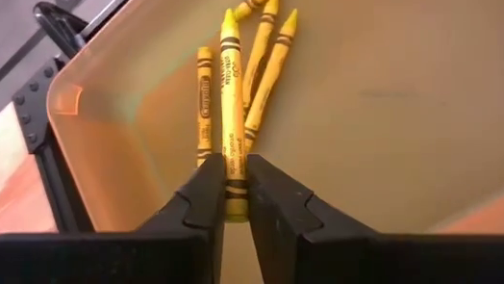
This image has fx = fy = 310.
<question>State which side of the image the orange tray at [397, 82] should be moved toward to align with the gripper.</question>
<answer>left</answer>
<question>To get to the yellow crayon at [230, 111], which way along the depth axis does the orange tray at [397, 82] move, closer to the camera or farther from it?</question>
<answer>closer</answer>
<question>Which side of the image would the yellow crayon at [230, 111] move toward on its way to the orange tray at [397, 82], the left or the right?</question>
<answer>right</answer>
